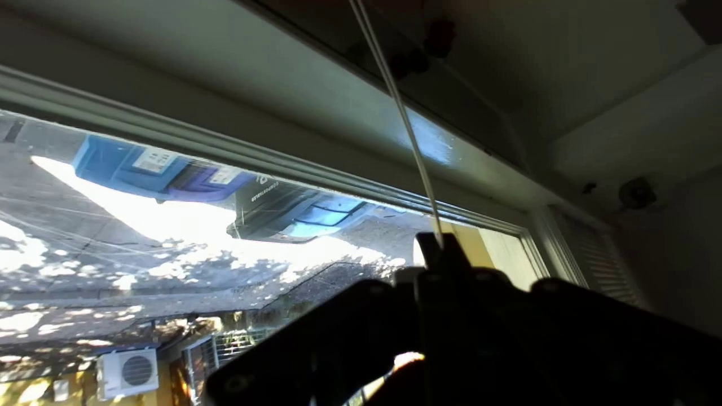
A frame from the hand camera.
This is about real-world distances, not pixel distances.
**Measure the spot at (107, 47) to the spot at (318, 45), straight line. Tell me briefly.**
155 mm or so.

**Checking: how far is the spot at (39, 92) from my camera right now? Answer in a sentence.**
I'd estimate 249 mm.

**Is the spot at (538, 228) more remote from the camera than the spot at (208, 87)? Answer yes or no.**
yes

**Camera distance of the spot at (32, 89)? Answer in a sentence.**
The depth is 246 mm.

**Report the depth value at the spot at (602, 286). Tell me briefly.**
About 1039 mm.

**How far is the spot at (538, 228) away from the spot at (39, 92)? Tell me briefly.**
Looks like 943 mm.

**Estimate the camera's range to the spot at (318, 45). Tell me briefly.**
350 mm or so.

